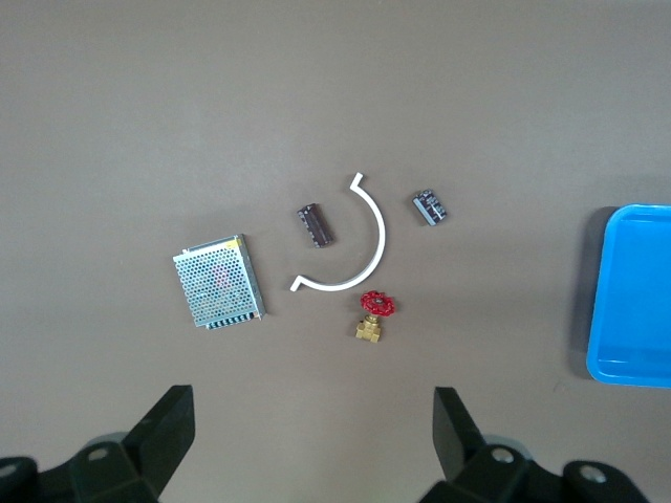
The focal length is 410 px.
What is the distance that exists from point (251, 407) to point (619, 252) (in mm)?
613

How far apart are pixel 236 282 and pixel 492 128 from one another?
0.429 meters

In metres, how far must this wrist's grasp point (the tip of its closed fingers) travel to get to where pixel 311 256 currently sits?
0.457

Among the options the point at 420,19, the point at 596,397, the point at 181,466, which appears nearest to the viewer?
the point at 420,19

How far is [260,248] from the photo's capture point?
61.8cm

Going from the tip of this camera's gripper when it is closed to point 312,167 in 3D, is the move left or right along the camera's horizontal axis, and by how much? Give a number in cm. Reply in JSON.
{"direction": "left", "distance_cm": 2.8}

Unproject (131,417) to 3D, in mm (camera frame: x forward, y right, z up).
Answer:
(666, -343, -267)

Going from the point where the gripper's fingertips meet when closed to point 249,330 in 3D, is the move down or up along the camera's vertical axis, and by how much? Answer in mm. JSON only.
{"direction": "down", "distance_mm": 55}

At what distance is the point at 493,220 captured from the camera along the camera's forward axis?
0.598m

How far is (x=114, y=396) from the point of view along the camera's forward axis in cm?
66.2

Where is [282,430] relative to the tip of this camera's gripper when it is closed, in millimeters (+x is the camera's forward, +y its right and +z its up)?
(494, -81, -221)

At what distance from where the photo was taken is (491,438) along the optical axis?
0.647 meters

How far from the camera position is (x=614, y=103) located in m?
0.568

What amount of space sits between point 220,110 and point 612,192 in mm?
583

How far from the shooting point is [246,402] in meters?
0.655

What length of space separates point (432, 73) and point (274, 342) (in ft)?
1.517

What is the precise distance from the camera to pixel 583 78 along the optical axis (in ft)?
1.854

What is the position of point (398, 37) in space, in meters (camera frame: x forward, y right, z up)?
(0.567, 0.084, 0.308)

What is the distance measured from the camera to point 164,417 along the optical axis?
4.92 inches

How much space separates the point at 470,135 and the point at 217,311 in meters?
0.447

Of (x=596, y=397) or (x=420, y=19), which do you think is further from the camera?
(x=596, y=397)

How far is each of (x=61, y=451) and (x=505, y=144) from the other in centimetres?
86.7

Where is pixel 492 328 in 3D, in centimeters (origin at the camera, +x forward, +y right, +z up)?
(62.1, 23.5, -11.1)

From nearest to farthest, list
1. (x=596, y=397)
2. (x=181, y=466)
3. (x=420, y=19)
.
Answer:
(x=420, y=19), (x=596, y=397), (x=181, y=466)

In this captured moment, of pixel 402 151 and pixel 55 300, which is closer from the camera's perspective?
pixel 402 151

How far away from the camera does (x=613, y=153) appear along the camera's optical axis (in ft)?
1.896

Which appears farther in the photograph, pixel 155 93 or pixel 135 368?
pixel 135 368
